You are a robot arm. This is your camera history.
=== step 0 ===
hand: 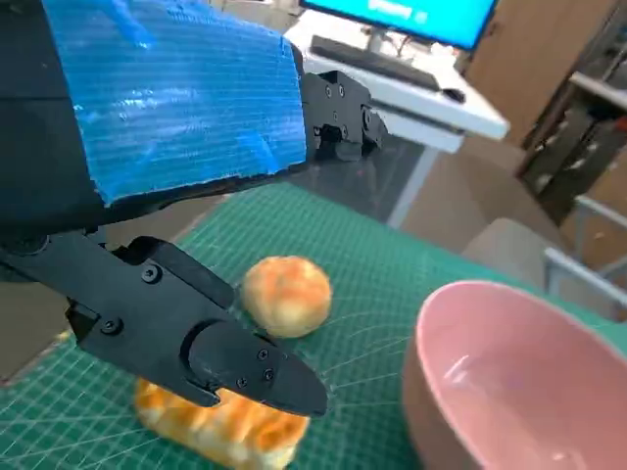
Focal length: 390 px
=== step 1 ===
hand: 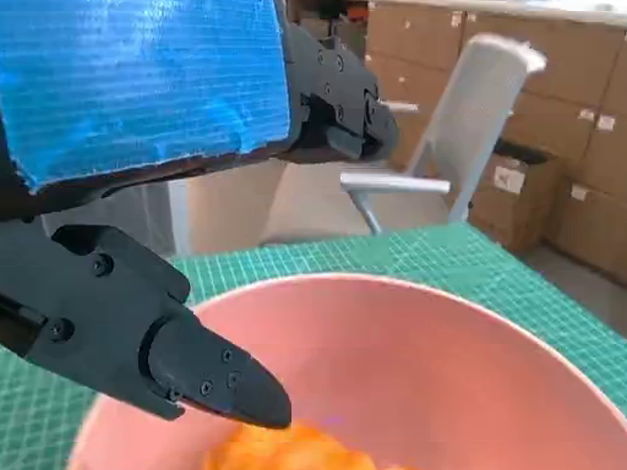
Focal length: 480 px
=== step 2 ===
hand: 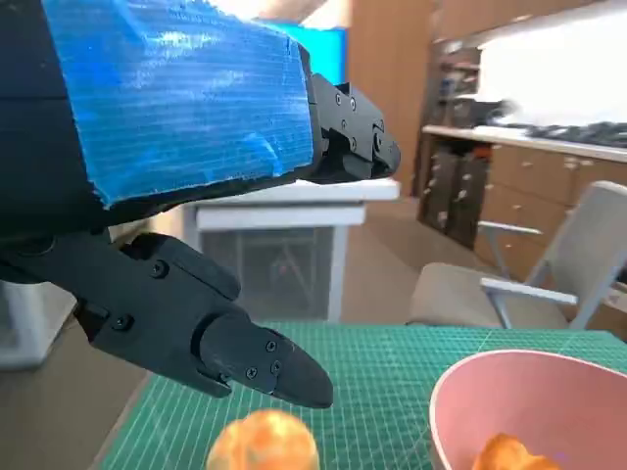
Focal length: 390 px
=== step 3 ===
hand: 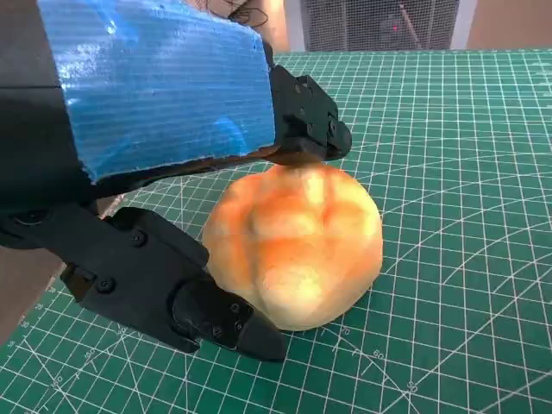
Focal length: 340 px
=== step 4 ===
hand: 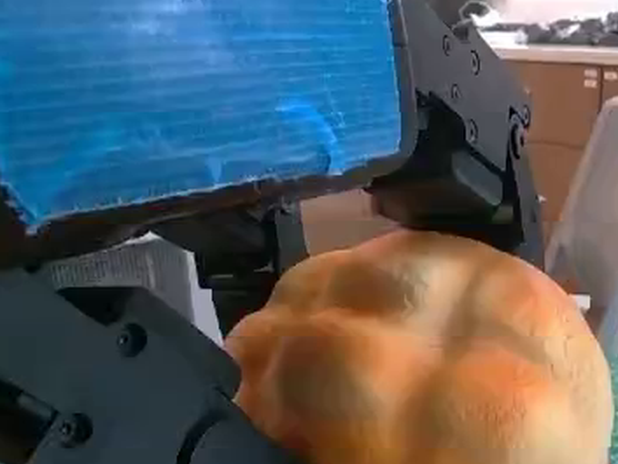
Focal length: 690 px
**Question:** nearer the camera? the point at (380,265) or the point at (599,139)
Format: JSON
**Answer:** {"estimate": "point at (380,265)"}

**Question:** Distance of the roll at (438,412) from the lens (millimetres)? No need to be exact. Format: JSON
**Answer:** {"estimate_mm": 110}

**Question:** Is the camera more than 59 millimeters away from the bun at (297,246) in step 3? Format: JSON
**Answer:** {"estimate": true}

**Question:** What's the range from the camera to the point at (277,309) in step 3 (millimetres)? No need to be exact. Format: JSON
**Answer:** {"estimate_mm": 119}

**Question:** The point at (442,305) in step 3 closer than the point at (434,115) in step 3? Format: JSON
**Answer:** {"estimate": true}

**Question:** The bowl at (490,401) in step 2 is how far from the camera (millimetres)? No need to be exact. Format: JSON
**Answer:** {"estimate_mm": 293}

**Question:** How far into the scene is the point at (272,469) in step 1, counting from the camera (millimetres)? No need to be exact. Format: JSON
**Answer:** {"estimate_mm": 191}

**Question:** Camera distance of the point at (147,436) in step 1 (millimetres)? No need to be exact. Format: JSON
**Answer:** {"estimate_mm": 192}

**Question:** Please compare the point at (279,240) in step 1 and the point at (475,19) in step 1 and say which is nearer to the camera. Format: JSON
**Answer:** {"estimate": "point at (279,240) in step 1"}

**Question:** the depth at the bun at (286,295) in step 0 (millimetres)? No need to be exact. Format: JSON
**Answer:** {"estimate_mm": 312}

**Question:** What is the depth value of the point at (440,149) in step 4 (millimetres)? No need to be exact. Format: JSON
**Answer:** {"estimate_mm": 129}

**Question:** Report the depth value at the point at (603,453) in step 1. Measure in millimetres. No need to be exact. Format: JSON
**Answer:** {"estimate_mm": 191}

